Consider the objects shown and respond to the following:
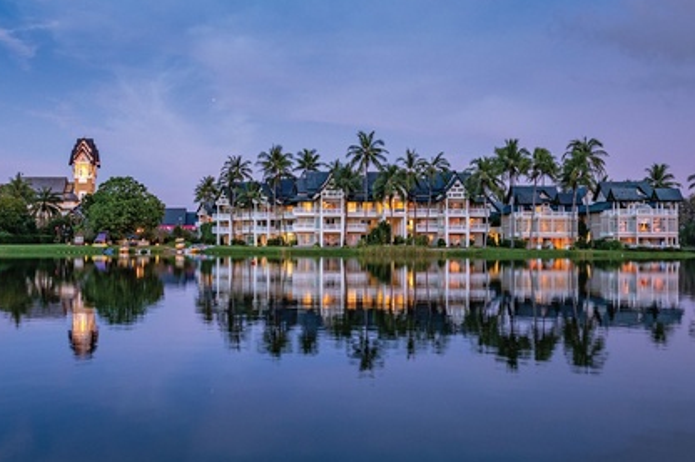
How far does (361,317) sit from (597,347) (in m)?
9.17

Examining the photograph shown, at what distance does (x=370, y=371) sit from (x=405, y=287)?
2734 centimetres

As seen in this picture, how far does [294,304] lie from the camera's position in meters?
33.6

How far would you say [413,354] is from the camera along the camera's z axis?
66.9 feet

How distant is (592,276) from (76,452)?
57.0 meters

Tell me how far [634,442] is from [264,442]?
599cm

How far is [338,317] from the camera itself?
28.6 m

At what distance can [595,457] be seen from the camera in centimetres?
1132

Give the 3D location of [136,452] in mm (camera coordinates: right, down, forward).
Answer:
(-3226, 3403, 10669)

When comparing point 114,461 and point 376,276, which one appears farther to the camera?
point 376,276

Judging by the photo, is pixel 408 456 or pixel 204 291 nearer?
pixel 408 456

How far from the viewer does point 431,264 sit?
80016mm

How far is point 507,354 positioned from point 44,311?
19.4m

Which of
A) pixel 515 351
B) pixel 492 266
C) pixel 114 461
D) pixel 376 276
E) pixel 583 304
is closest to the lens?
pixel 114 461

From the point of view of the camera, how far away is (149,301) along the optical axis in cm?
3517

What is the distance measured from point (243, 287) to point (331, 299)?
9.31 m

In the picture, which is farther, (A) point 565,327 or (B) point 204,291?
(B) point 204,291

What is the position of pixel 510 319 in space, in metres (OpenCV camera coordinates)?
(6.30, 3.53, 29.42)

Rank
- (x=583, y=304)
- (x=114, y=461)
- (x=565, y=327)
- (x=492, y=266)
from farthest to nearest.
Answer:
(x=492, y=266) → (x=583, y=304) → (x=565, y=327) → (x=114, y=461)

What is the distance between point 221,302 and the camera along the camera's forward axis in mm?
34608

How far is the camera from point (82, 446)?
10.9 metres

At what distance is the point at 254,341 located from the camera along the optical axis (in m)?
22.4

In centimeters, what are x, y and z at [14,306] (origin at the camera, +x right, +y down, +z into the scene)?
(-1500, 337, 3124)
